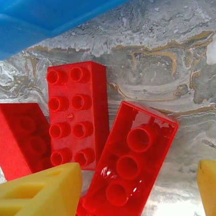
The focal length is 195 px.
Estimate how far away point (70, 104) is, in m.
0.112
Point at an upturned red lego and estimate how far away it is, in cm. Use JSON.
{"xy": [129, 161], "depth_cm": 10.4}
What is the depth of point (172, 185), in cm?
11.7
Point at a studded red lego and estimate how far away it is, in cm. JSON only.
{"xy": [74, 114], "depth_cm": 11.5}
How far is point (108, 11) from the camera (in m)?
0.130
